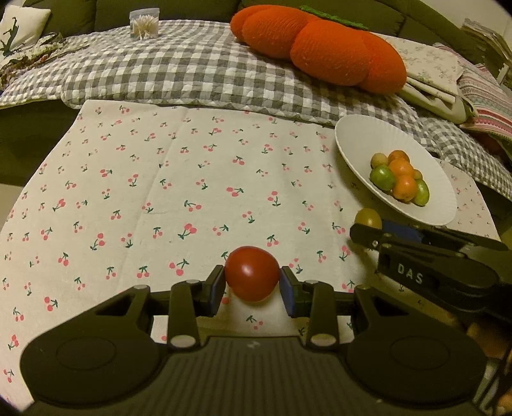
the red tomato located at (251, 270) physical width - 1.4 in
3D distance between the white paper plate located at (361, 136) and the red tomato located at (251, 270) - 11.2 in
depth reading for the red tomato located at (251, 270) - 5.5 in
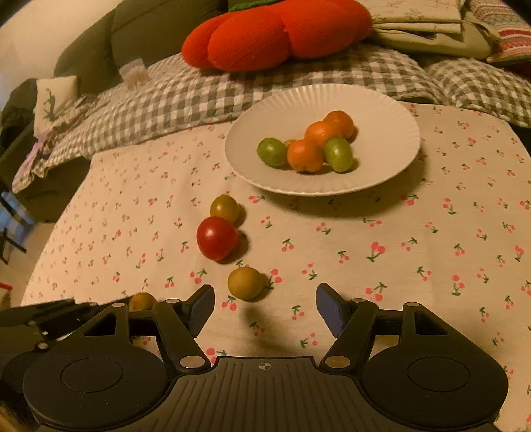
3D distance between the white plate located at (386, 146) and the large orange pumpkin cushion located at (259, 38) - 9.1 in
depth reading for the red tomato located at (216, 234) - 8.1 in
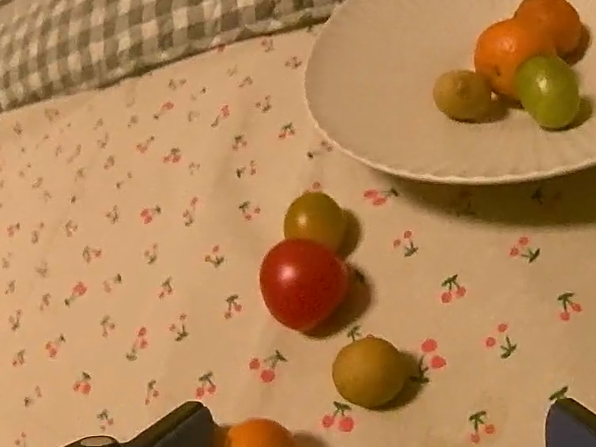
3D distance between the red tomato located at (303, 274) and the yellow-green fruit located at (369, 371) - 2.0 in
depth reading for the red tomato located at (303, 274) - 9.4 in
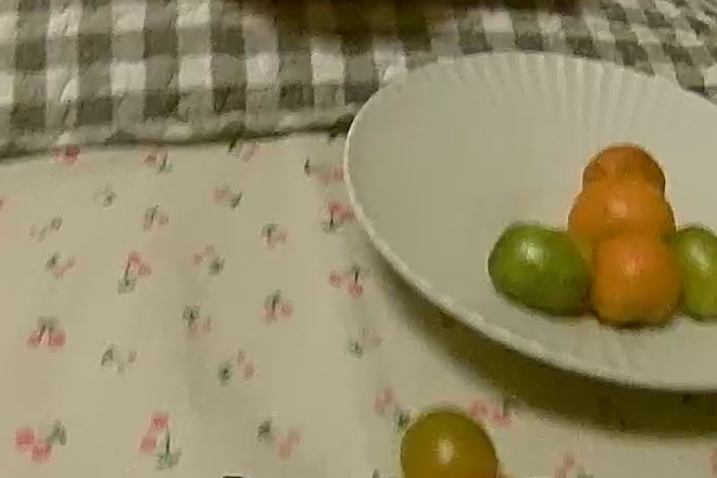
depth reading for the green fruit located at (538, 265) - 10.5 in
